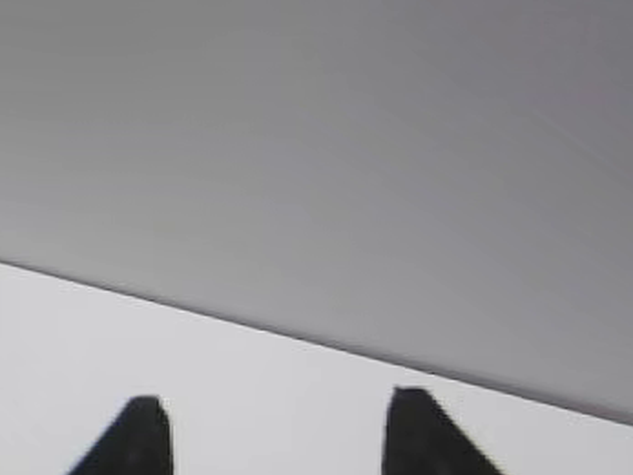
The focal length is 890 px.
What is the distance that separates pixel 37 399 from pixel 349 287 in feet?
0.394

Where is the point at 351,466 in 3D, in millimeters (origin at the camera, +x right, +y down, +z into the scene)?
(12, 81, 315)

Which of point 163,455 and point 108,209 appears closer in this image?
point 163,455

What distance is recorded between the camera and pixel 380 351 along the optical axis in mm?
347

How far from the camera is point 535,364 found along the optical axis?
33.3 centimetres

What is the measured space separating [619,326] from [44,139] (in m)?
0.206

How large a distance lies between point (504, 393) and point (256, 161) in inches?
5.42

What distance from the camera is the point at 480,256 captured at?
298mm

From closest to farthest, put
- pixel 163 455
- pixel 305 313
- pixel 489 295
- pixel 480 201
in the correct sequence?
pixel 163 455 < pixel 480 201 < pixel 489 295 < pixel 305 313

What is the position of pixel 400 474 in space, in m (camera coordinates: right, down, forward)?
(0.010, 0.028, 0.106)

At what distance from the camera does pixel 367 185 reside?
285 millimetres

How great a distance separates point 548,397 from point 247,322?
120 millimetres

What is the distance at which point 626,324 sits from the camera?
30.7 centimetres

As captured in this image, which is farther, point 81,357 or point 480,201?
point 81,357

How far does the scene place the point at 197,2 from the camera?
0.817 ft

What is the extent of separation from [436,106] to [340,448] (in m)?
0.131

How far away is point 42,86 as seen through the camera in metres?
0.285

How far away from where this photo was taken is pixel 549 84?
0.799ft

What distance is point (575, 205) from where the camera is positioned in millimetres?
273

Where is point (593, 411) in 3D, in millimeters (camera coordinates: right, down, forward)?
(106, 67, 345)

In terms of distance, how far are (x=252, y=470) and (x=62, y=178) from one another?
123 mm

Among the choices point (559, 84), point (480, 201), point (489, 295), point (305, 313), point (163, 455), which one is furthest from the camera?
point (305, 313)
